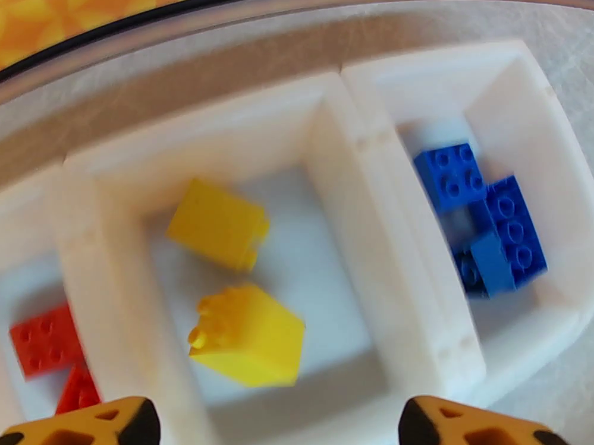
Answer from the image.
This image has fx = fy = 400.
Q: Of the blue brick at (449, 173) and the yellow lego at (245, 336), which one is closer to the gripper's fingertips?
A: The yellow lego
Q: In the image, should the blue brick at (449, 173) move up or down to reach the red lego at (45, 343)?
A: Down
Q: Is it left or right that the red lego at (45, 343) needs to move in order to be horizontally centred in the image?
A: Right
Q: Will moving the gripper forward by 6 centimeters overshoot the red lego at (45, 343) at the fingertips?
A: No
